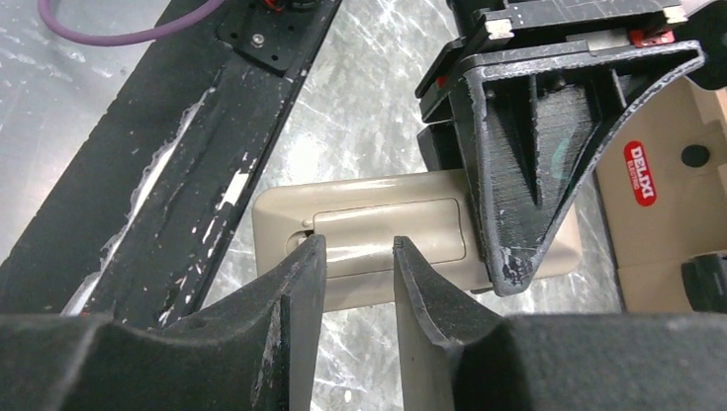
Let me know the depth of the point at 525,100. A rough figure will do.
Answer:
approx. 153 millimeters
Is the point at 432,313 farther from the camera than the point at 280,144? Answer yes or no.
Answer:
no
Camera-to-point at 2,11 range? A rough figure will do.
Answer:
approx. 320 millimeters
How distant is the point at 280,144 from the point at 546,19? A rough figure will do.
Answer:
approx. 276 millimeters
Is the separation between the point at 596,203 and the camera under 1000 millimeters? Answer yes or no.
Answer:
yes
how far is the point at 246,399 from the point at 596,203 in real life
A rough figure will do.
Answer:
approx. 573 millimeters
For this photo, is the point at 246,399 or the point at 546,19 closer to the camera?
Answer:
the point at 246,399
